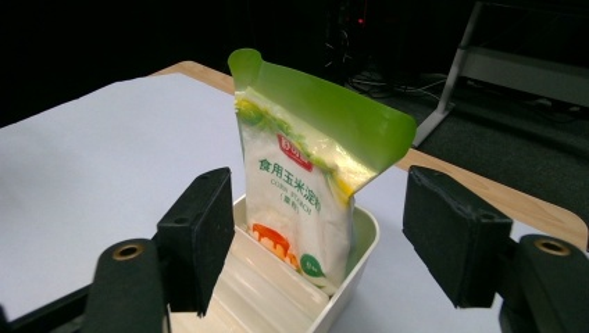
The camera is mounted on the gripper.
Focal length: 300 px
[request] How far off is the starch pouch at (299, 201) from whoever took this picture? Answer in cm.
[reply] Around 23.0cm.
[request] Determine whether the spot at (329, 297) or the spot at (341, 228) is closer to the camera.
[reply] Going with the spot at (341, 228).
